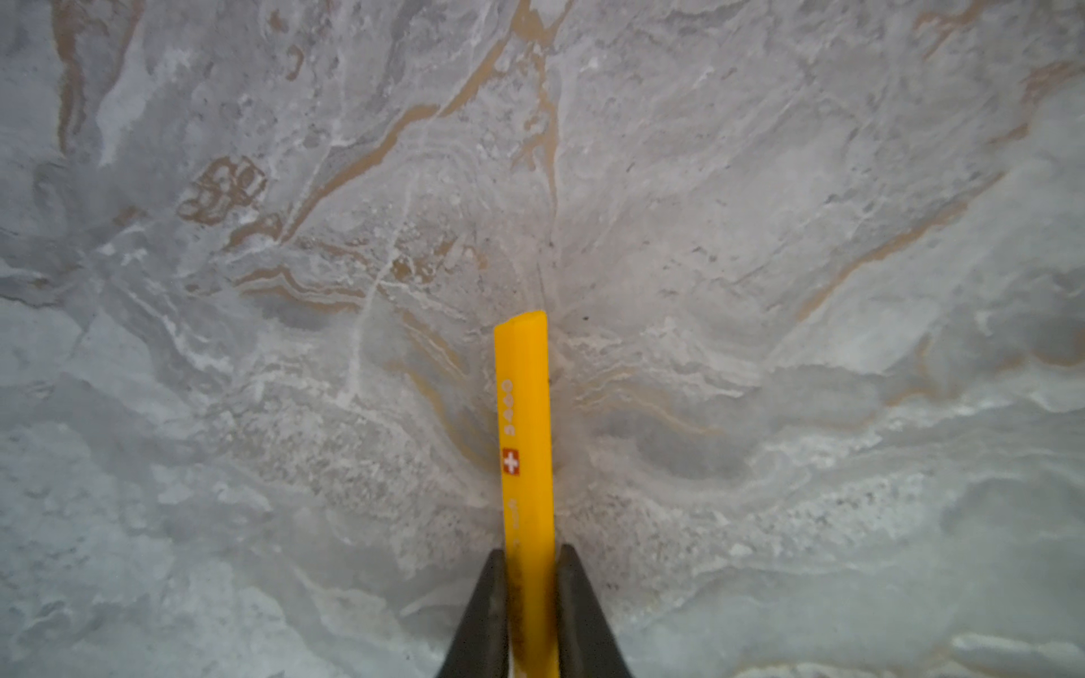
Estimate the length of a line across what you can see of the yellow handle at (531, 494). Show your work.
True size ≈ 1.1 cm
Endpoints: (502, 496), (552, 494)
Apparent size = √((552 − 502)² + (496 − 494)²) = 50 px
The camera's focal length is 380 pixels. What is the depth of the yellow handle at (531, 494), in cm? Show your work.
Depth = focal length × true size / apparent size = 380 × 1.1 / 50 = 8.4 cm
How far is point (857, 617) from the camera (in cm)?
9.6
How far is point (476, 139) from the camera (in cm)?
10.3
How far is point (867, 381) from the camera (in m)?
0.099
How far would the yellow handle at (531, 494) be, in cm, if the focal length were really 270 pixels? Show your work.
Depth = focal length × true size / apparent size = 270 × 1.1 / 50 = 5.9 cm
